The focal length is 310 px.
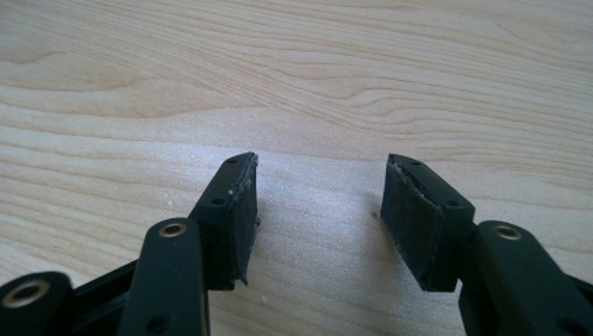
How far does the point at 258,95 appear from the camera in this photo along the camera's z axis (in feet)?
0.448

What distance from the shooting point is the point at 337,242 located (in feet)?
0.342

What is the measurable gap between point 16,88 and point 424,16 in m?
0.206

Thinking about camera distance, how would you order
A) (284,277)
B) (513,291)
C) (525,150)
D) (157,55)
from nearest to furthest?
(513,291) < (284,277) < (525,150) < (157,55)

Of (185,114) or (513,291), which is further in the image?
(185,114)

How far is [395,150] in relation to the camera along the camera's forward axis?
0.404 feet

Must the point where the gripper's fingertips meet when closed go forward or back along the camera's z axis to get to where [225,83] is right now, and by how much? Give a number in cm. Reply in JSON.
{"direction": "forward", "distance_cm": 2.8}

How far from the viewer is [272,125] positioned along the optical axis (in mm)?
128

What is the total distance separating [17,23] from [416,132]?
0.686 feet

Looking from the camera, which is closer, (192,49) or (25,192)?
(25,192)

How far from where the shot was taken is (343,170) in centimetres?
11.8

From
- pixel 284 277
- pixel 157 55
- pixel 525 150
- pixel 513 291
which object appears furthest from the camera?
pixel 157 55

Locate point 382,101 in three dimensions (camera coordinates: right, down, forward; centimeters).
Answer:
(3.9, -3.0, 13.6)

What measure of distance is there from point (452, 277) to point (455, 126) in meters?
0.080

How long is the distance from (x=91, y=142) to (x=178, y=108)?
37 mm

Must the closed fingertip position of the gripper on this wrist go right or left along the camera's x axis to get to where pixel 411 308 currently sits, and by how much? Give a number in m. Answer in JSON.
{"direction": "right", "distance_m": 0.027}

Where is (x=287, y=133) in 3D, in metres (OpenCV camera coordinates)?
(-0.004, -0.014, 0.126)

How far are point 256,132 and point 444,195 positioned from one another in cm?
7.9

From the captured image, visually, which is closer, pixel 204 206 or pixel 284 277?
pixel 204 206

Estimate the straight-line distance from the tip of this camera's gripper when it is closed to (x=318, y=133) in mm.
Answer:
25

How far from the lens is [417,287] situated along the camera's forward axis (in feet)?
0.319

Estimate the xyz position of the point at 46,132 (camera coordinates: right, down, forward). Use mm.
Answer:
(-104, -15, 125)

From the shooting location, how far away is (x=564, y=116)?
133mm

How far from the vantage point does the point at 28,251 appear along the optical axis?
0.101 metres

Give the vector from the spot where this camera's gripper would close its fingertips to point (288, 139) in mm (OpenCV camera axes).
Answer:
(-12, -18, 13)

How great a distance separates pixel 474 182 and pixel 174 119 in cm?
12.4

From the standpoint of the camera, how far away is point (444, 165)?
0.120m
